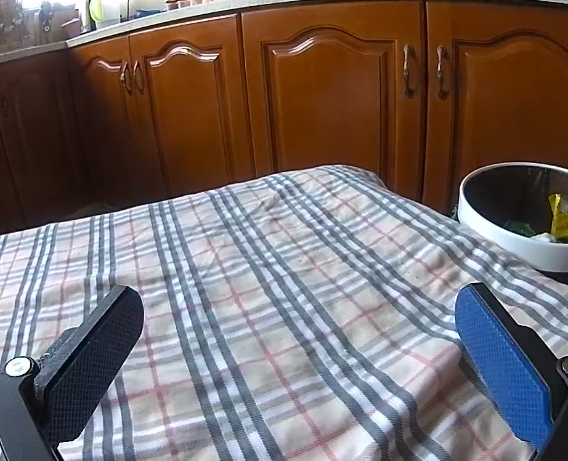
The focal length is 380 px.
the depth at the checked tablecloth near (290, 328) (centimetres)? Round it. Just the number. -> 28
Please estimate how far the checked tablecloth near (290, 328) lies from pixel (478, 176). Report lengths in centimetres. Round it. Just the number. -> 31
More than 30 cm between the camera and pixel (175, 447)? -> no
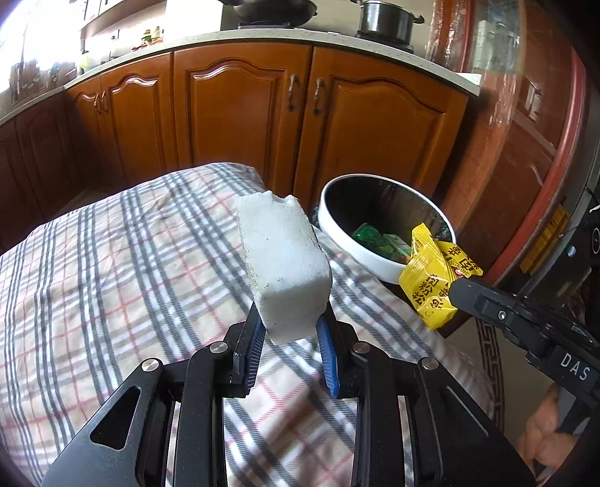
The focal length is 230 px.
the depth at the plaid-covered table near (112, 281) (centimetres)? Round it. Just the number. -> 19
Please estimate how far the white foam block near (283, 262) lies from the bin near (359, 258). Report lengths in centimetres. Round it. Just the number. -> 18
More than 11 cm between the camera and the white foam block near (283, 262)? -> no
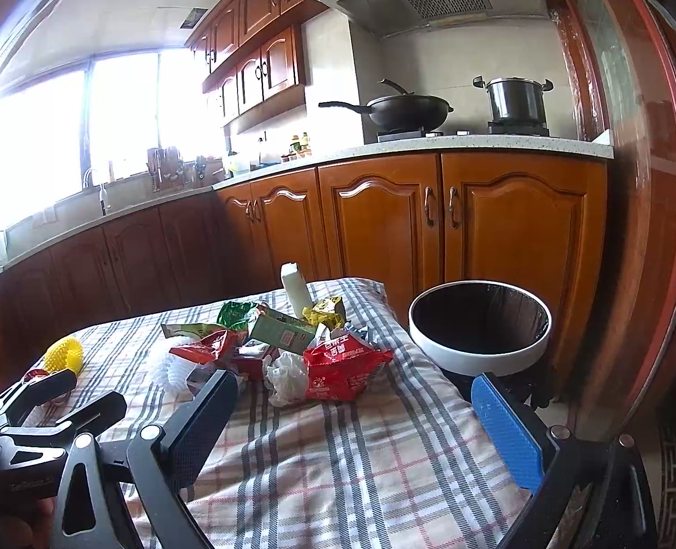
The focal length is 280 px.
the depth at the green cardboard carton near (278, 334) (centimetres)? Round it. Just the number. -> 32
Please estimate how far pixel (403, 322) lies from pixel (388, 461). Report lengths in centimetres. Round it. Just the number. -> 78
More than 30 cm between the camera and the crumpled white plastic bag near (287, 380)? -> no
